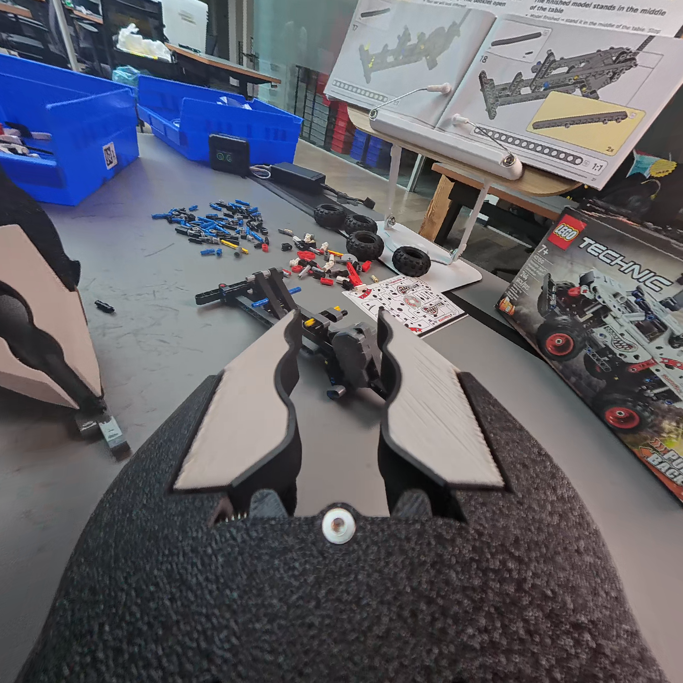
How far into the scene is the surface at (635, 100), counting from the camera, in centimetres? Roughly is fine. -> 27 cm
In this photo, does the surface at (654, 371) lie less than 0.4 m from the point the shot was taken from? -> Yes
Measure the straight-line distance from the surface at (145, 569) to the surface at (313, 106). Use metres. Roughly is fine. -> 5.98 m
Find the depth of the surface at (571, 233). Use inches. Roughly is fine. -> 12 in
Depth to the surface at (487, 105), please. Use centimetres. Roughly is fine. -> 33 cm
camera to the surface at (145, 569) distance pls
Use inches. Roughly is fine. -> 2 in
